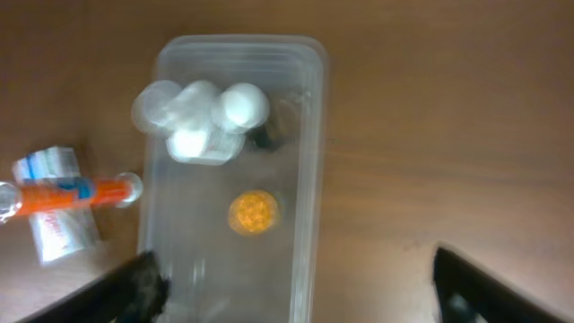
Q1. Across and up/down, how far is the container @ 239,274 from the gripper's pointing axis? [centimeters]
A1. You'd move 5.1 cm left and 18.0 cm down.

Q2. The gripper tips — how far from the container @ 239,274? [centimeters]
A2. It measures 25.3 cm.

